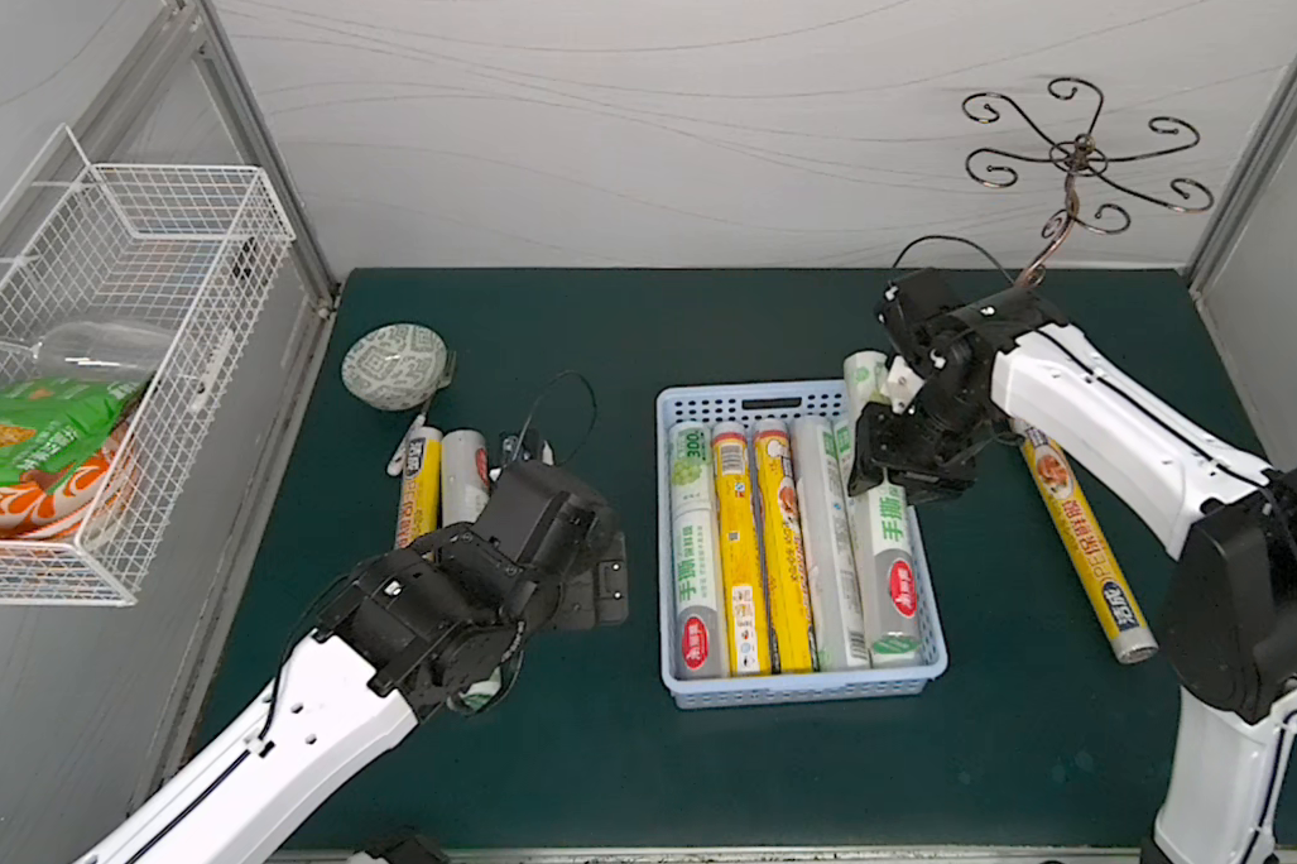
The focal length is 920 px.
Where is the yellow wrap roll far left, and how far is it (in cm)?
(422, 450), 101.3 cm
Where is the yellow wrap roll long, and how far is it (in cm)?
(738, 514), 96.3 cm
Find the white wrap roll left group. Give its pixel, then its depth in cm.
(818, 480), 98.1 cm
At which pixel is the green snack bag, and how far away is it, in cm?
(28, 426), 55.9 cm
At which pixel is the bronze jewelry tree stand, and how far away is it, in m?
(1077, 156), 0.904 m
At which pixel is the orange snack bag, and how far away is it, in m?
(44, 503), 0.635 m
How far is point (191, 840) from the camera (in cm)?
42.1
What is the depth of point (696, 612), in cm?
88.8
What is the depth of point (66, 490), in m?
0.642
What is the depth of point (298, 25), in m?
0.977
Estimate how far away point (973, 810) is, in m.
0.821
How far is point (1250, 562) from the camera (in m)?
0.495
